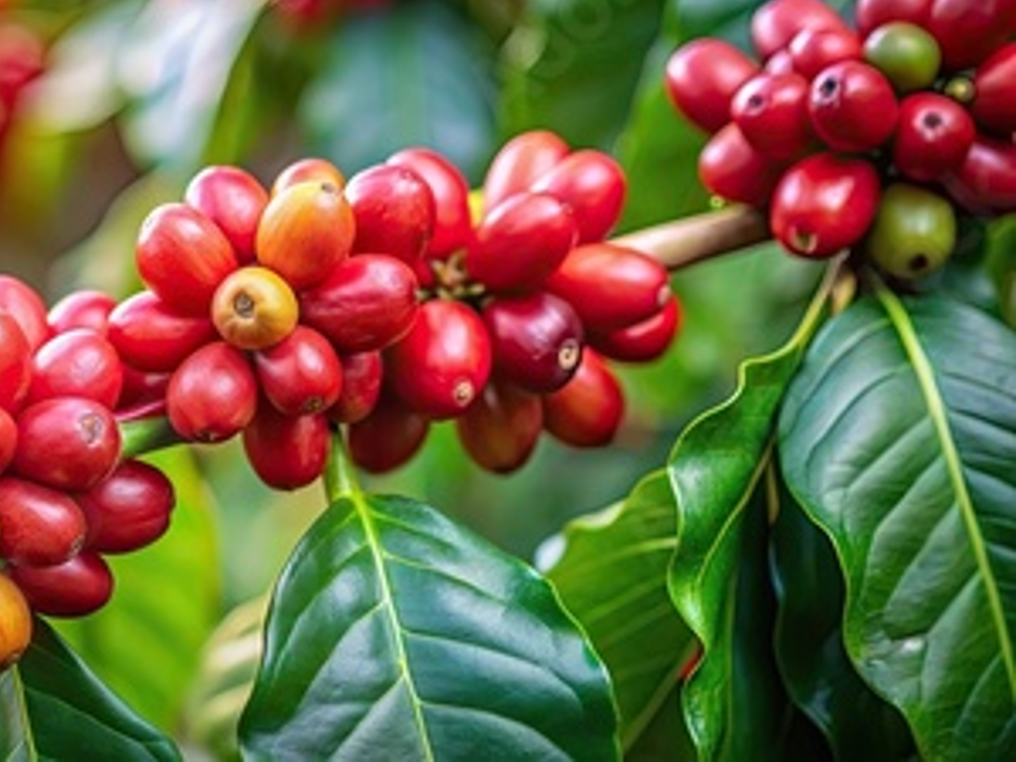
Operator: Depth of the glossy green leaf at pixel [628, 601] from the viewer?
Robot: The distance from the camera to the glossy green leaf at pixel [628, 601] is 358 millimeters.
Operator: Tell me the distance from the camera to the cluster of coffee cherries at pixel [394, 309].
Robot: The cluster of coffee cherries at pixel [394, 309] lies at roughly 306 millimeters from the camera.
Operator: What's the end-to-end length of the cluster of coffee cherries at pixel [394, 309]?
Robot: End to end, the cluster of coffee cherries at pixel [394, 309] spans about 68 millimeters.
